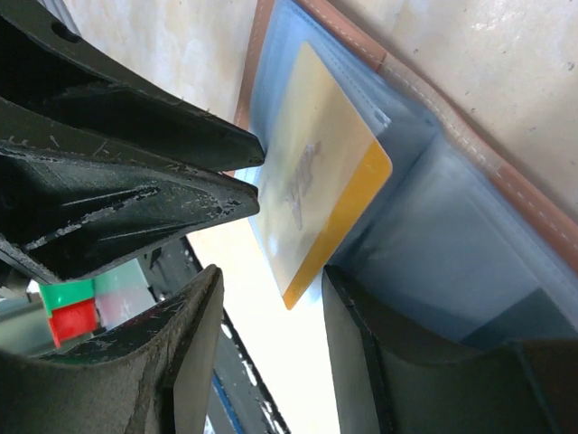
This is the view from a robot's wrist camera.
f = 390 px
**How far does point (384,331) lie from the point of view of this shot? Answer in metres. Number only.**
0.084

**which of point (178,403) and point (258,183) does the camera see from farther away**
point (258,183)

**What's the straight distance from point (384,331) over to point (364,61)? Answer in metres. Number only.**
0.079

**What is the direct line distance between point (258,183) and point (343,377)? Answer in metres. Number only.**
0.092

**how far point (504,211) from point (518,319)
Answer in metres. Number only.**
0.027

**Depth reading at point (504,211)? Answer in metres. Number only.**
0.095

